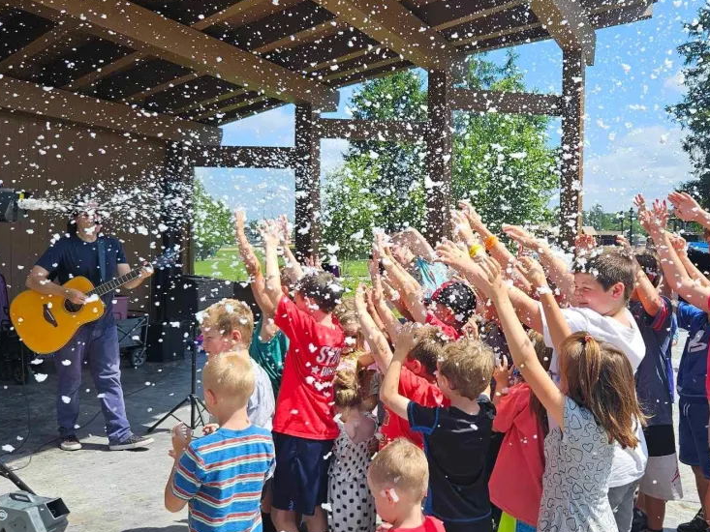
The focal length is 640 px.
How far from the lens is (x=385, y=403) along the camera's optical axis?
101 inches

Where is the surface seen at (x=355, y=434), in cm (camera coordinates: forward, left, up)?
(304, -1, -81)

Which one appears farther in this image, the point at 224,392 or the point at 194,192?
the point at 194,192

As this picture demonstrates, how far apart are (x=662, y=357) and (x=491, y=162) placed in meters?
31.7

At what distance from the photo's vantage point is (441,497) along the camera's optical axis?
257cm

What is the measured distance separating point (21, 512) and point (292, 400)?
1.64 meters

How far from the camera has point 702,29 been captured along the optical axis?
2596 centimetres

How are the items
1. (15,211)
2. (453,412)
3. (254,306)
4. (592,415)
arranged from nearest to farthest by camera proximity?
(592,415) → (453,412) → (15,211) → (254,306)

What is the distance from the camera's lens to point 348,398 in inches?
119

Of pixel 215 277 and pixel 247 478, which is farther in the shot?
pixel 215 277

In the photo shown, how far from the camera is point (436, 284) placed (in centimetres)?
493

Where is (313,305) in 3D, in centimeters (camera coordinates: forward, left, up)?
(334, 21, -21)

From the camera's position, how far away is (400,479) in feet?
6.88

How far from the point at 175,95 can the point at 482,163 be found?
87.1 feet

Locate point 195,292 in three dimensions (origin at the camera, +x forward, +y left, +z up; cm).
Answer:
(976, 239, -40)

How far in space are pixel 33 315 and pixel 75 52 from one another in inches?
157

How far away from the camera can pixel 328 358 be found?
321 cm

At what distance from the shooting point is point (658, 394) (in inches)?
130

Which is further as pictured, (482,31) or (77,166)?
(77,166)

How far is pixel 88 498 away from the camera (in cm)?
426

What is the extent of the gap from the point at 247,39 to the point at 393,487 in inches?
240

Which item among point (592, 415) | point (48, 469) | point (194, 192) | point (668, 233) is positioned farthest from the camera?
point (194, 192)

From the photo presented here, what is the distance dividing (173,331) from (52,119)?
3.73 metres
